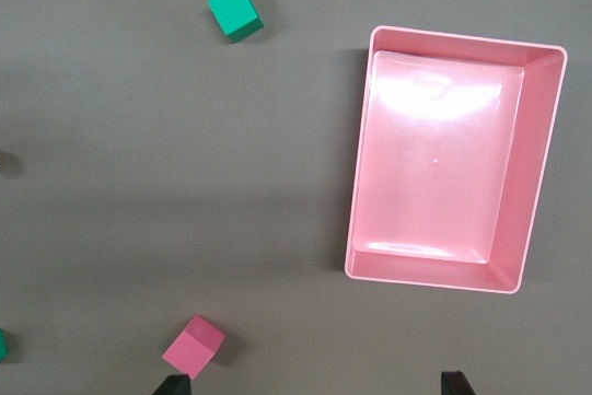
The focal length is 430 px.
[request] After the wrist spins the camera 180 degrees about its viewing axis, where does the pink bin near (460, 111) appear, left or right?
[reply] Left.
[request] Would a sticker reading 'bigger of the pair' be misplaced if it went on the green cube near (231, 7) rather than the pink bin near (460, 111)?
[reply] Yes.
[request] Would a positive result for the width of the green cube near (231, 7) minus the width of the pink bin near (460, 111) indicate a calculation mistake?
[reply] Yes.
